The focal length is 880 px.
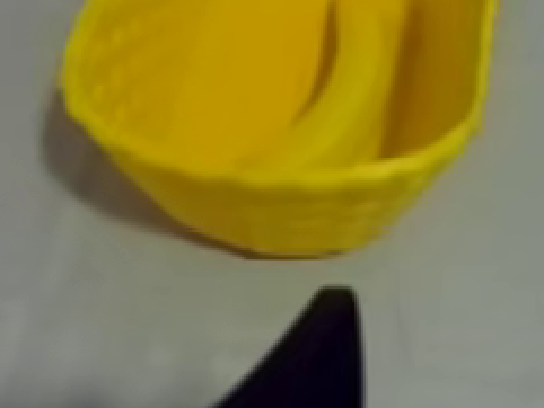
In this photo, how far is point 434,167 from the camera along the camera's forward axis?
36.1 cm

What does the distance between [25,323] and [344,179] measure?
0.212 m

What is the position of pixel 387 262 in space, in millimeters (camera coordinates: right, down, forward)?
(61, 31, 463)

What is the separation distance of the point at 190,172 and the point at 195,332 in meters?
0.121

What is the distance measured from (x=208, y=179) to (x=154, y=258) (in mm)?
126

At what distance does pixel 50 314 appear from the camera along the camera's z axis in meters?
0.463

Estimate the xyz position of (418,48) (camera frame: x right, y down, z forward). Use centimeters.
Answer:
(8.4, -9.0, 49.7)

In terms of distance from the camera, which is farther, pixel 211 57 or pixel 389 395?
pixel 211 57

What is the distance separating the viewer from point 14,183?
19.72 inches

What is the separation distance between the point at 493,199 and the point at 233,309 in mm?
155

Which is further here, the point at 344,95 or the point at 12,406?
the point at 344,95

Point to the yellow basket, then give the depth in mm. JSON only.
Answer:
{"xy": [296, 204], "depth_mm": 375}

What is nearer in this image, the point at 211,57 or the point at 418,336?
the point at 418,336

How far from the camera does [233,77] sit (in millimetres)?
514

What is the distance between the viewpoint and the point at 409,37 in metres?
0.510

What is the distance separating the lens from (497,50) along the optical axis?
0.517 m

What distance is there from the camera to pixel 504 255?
0.458 m

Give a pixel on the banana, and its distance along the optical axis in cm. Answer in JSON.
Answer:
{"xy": [362, 82], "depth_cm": 50.2}

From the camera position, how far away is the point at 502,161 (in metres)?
0.484
